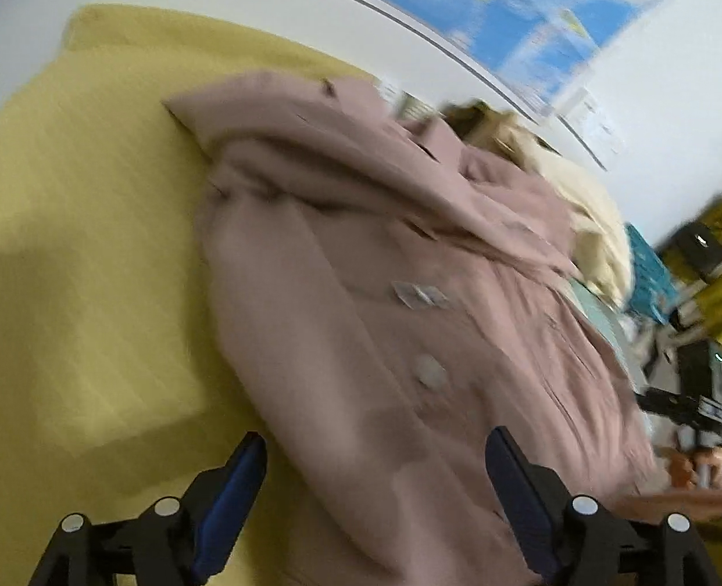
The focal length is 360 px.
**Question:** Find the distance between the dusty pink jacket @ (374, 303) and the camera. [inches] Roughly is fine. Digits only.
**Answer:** 8

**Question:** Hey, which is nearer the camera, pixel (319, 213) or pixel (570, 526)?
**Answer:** pixel (570, 526)

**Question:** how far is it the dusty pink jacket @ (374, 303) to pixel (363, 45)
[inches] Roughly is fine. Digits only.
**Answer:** 16

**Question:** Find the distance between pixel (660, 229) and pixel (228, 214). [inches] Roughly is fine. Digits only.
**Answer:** 52

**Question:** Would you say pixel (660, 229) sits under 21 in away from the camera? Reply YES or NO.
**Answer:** NO

